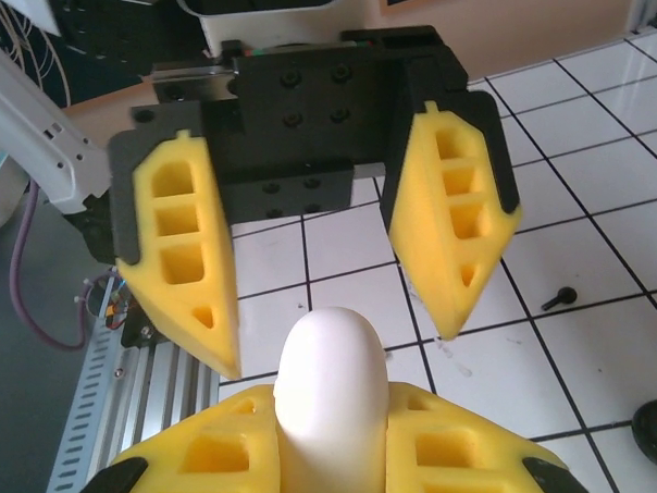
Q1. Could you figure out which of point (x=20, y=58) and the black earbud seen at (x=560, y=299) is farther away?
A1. point (x=20, y=58)

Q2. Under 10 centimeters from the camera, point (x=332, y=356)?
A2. yes

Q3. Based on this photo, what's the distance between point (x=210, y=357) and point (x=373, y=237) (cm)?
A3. around 39.9 centimeters

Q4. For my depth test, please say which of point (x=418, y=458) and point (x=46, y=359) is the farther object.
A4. point (x=46, y=359)

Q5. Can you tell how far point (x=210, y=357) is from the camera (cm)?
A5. around 10.5 centimeters

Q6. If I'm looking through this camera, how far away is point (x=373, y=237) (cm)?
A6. around 49.3 centimeters

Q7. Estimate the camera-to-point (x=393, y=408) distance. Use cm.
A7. around 7.8 centimeters

